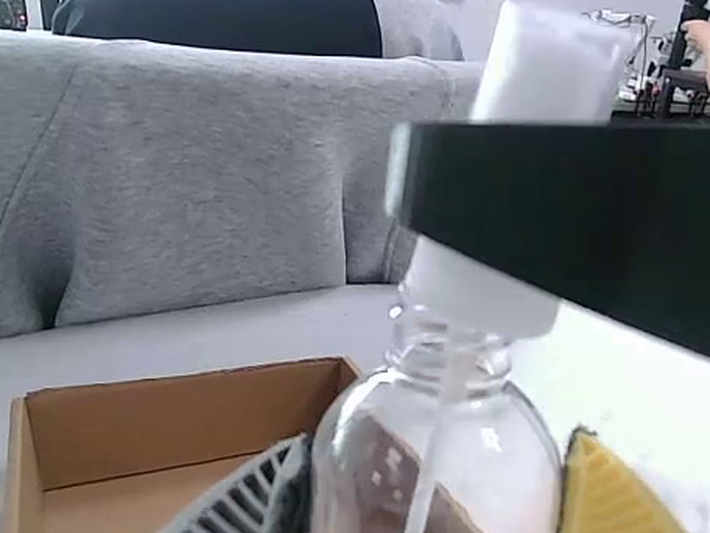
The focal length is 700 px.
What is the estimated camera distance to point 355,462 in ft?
0.360

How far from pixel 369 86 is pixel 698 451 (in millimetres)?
310

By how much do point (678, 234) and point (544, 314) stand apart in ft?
0.103

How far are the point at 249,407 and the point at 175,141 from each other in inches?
6.82

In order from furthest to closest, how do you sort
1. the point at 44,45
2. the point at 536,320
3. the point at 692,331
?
the point at 44,45 > the point at 536,320 > the point at 692,331

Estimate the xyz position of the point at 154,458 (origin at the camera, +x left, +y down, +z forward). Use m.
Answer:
(0.103, 0.099, 0.364)

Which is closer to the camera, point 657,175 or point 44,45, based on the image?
point 657,175

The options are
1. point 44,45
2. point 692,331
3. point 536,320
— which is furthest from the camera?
point 44,45

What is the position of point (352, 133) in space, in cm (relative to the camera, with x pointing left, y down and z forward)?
(0.1, -9.1, 48.8)

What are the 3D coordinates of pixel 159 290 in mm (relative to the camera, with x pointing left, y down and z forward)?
(141, 18, 515)

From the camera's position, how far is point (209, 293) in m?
0.540

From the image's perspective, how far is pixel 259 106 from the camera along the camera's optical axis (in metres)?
0.455

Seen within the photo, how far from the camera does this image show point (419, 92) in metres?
0.508

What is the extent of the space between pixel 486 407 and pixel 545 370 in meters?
0.370

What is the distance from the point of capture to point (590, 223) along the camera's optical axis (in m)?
0.074

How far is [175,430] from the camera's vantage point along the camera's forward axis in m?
0.363

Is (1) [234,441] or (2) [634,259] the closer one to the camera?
(2) [634,259]

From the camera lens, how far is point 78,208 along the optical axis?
1.424 feet

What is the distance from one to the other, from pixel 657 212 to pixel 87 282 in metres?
0.456

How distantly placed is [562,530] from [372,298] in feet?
1.460

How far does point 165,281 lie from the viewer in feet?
1.682

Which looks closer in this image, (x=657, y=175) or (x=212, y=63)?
(x=657, y=175)

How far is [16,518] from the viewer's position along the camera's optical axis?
262 mm
